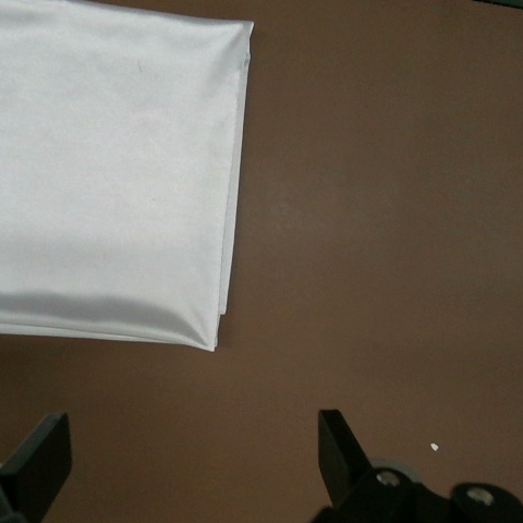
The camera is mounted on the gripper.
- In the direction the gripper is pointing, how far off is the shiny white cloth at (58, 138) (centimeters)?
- Approx. 30.0 centimeters
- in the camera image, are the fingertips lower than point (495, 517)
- No
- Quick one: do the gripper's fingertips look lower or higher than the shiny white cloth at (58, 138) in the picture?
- Lower
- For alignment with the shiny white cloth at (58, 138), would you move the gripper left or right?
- Left
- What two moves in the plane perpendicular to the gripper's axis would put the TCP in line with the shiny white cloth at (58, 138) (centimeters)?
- Left by 16.1 centimeters / up by 15.7 centimeters
